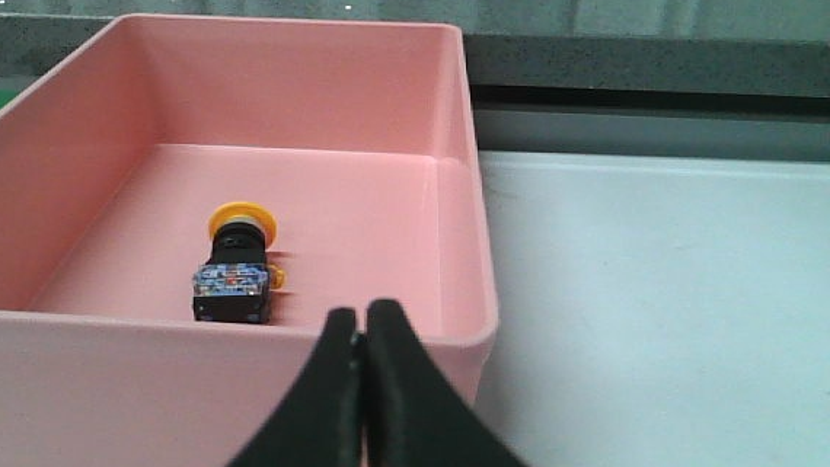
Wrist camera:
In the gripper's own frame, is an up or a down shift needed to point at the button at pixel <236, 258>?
Down
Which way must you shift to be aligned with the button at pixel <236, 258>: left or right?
Left
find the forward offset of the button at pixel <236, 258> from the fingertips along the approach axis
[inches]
9.1 in
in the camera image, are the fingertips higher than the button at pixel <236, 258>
No
